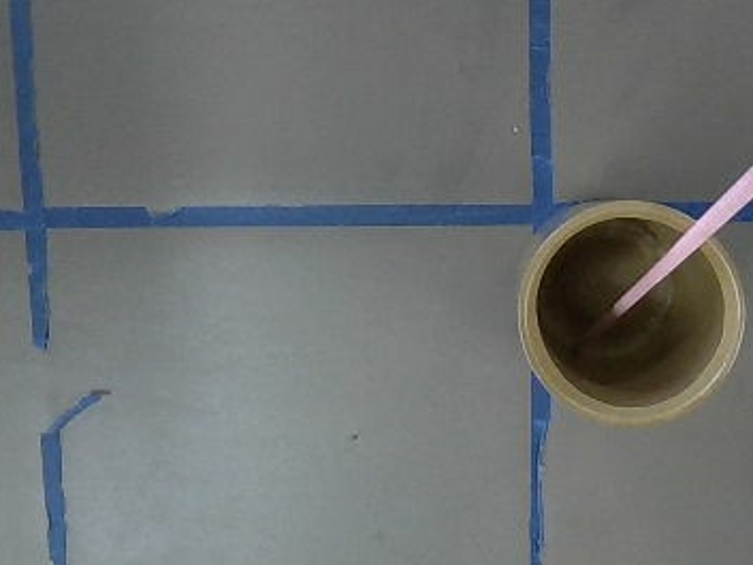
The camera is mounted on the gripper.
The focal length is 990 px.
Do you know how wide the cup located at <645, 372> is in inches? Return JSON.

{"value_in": 3.2}

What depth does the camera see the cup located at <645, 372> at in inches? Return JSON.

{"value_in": 17.1}

